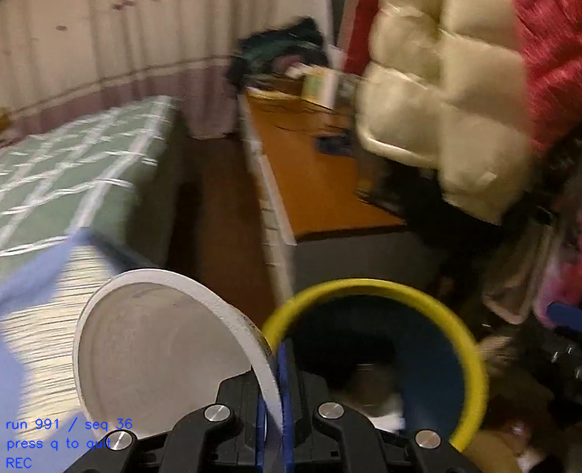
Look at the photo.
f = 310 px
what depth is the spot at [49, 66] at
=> ~6.3 feet
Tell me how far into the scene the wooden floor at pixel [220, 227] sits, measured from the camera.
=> ~5.7 feet
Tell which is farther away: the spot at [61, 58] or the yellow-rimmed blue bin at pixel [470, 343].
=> the spot at [61, 58]
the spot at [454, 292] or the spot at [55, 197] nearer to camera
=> the spot at [454, 292]
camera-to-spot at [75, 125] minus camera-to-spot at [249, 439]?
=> ~5.0 feet
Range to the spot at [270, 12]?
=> ~7.7 feet
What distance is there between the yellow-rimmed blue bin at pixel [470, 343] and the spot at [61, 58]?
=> ~10.9 feet
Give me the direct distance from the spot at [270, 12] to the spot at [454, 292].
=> ~9.3 feet
